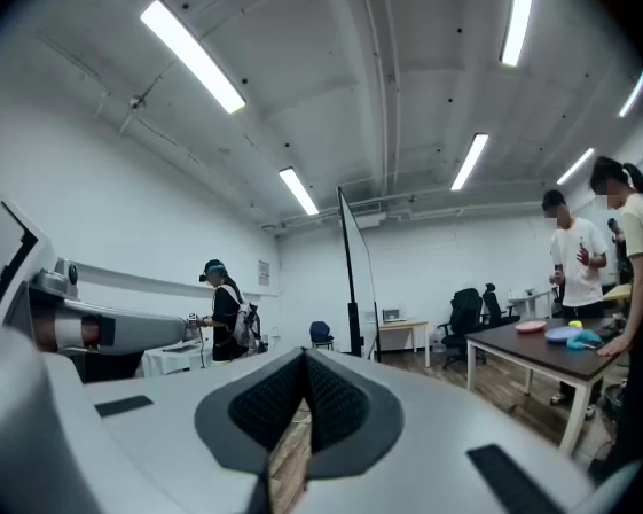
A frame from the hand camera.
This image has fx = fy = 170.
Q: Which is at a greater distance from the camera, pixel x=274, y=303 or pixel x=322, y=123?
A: My answer is pixel x=274, y=303.
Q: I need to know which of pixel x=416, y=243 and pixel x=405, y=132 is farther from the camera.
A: It's pixel x=416, y=243.
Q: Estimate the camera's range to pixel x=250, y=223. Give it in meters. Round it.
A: 3.6 meters from the camera.
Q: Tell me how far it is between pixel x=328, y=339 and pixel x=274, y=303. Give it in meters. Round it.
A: Close to 1.6 meters.
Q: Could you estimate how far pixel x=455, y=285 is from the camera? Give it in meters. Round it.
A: Pixel x=455, y=285 sits about 3.3 meters away.
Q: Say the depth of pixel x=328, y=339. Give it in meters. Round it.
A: Roughly 3.5 meters from the viewpoint.
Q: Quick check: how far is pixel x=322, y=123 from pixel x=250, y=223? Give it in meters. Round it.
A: Approximately 2.4 meters.
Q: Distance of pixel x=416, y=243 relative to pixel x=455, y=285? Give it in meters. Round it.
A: ~1.3 meters
